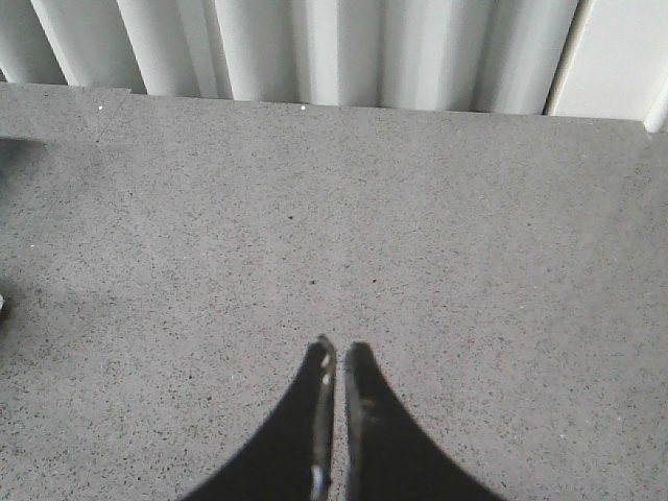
The picture puts the surface at (233,238) at a depth of 0.535 m.
Measured from the camera, the surface at (477,407) is 0.410 m away.
From the camera's viewpoint, the closer of the surface at (165,375) and the surface at (613,158) is the surface at (165,375).
A string stretched from the surface at (13,407) to the surface at (477,407) would measure 0.375 m.
The range from the camera to the surface at (2,390) is 0.428 m.
The camera sees the surface at (13,407) at a depth of 0.418 m.
From the lens, the surface at (1,368) is about 0.441 m away.
A string stretched from the surface at (613,158) to the surface at (165,375) would measure 0.538 m.
